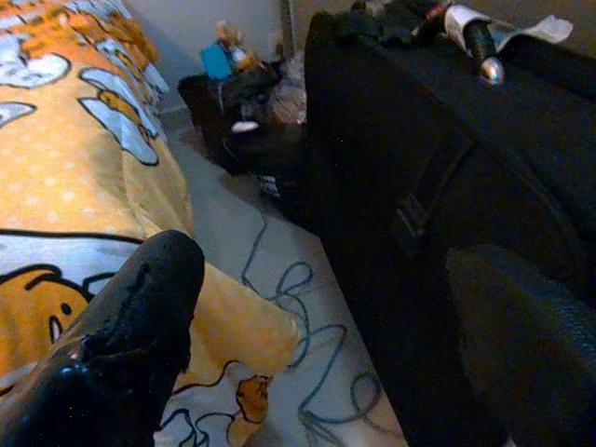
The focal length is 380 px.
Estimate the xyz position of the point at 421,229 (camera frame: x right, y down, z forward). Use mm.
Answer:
(137, 11, 422)

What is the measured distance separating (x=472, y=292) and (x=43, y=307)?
0.360 metres

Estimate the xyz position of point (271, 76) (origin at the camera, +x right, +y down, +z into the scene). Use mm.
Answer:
(-75, -392, 1038)

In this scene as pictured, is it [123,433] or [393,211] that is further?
[393,211]

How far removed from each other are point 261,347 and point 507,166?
14.42 inches

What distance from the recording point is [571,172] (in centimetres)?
29.0

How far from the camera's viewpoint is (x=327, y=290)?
2.983ft

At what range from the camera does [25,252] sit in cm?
32.9

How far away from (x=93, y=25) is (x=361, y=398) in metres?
0.899

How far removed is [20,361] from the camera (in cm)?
31.7

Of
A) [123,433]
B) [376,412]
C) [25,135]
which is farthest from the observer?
[376,412]

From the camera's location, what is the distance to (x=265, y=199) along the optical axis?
3.881 ft

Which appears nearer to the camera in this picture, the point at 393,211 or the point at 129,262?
the point at 129,262

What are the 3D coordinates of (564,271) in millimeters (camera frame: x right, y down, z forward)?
(192, 38, 271)

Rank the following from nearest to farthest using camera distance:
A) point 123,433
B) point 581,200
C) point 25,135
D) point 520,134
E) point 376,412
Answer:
point 123,433, point 581,200, point 520,134, point 25,135, point 376,412

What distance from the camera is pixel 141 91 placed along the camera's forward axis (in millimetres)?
693

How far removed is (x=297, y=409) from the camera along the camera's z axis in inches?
29.35

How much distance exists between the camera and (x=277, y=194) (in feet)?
3.417

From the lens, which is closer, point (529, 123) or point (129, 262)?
point (129, 262)

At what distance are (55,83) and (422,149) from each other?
19.03 inches

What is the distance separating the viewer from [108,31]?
79.4 cm

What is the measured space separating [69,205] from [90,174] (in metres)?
0.046
